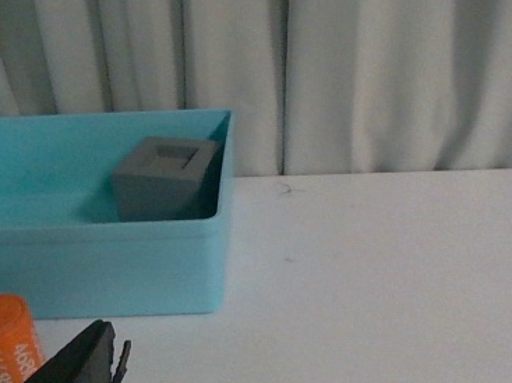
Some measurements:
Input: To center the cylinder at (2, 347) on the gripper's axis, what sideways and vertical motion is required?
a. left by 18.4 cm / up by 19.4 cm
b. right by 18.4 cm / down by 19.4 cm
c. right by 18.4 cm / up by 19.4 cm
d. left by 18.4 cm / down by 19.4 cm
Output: d.
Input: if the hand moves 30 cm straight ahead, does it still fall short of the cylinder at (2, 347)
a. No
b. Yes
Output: a.
